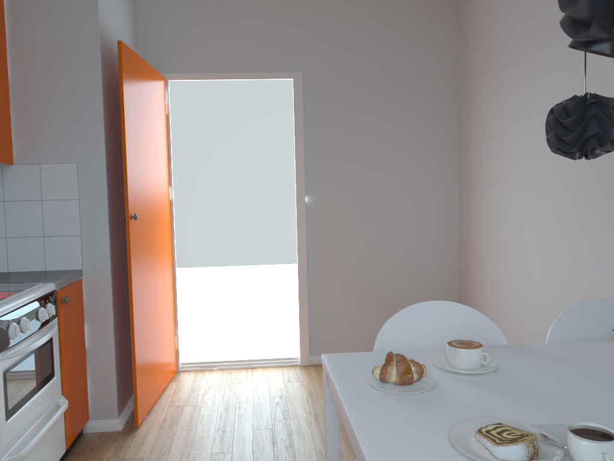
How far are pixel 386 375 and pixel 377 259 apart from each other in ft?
8.47

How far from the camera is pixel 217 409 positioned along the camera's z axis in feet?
10.0

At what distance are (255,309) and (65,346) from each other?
819 centimetres

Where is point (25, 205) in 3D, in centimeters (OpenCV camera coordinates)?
(-136, -10, 272)

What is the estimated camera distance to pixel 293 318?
9.76 meters

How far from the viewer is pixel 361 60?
3.72 metres

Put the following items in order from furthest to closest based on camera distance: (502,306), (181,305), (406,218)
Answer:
(181,305) > (406,218) > (502,306)

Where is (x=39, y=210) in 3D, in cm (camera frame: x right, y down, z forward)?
(-129, -7, 273)

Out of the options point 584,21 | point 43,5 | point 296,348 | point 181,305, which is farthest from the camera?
point 181,305

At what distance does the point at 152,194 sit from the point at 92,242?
21.5 inches

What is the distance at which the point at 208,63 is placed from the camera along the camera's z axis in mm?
3643

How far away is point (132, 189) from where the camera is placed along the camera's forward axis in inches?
111

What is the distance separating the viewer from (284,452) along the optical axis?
99.6 inches

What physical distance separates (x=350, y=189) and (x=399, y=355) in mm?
2504

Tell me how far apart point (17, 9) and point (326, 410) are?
8.11 ft

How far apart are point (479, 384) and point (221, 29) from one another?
3.07 meters

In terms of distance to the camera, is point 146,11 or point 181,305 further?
point 181,305

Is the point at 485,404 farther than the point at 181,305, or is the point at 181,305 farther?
the point at 181,305

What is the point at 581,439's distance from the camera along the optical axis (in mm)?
837

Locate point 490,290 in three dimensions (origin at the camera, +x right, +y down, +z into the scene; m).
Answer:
(1.26, 0.42, 3.37)

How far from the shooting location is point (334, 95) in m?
3.72

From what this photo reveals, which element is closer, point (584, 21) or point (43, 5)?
point (584, 21)

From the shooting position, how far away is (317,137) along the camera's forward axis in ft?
12.2
